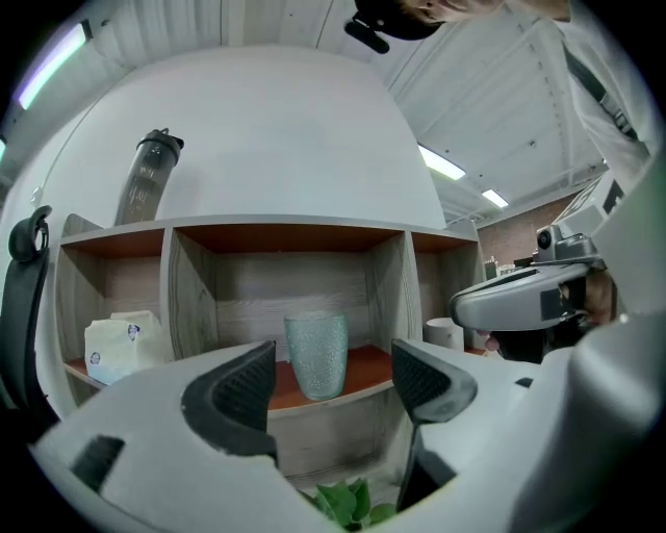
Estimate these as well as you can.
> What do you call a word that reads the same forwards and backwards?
It is called a palindrome.
> What's the distance from my viewpoint to the pale green textured cup at pixel 316,355?
0.148 m
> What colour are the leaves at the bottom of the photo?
The leaves are green.
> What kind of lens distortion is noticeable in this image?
The image has a wide-angle fisheye look, with curved lines and dark corners.
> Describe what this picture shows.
A gripper's open jaws face a wall shelf unit holding a textured cup, a soft white packet and other items, with a bottle on top and a person partly visible at the upper right.
